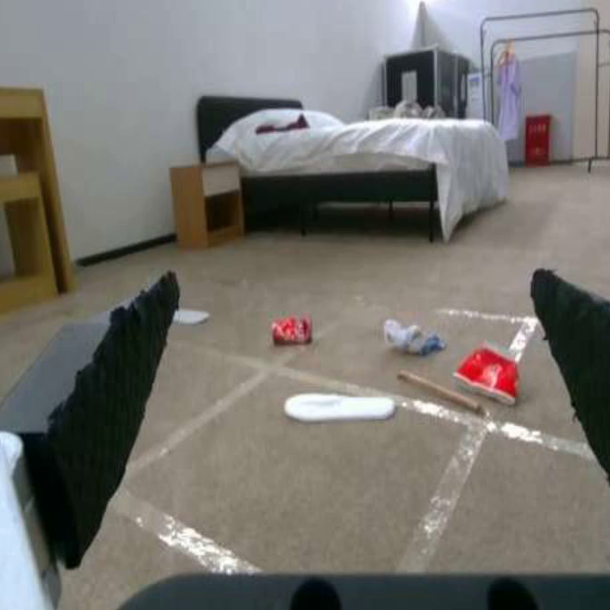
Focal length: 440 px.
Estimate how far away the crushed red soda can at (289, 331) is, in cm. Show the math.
True size ≈ 13.4 cm
Opposite edges: (272, 331), (311, 331)
Size in pixels = 311 - 272 = 39 px
Depth = focal length · true size / size in pixels = 440 · 13.4 / 39 = 151.2 cm
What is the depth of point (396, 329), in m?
1.35
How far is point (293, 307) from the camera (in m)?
1.82
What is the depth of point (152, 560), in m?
0.73
